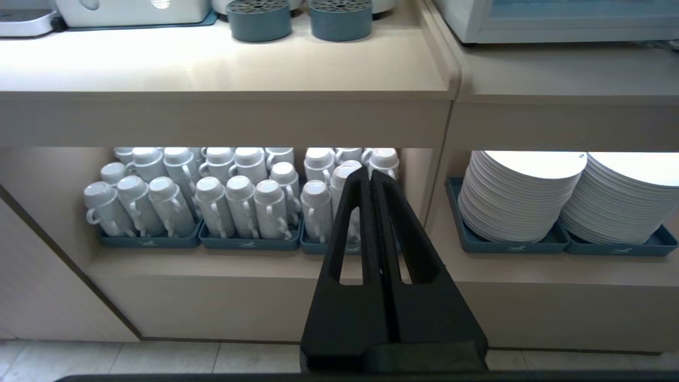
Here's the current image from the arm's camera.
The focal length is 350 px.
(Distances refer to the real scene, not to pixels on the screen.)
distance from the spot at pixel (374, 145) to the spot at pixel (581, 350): 1053 mm
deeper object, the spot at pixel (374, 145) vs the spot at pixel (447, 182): The spot at pixel (447, 182)
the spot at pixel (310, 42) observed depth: 642 mm
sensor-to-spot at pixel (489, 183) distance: 822 mm
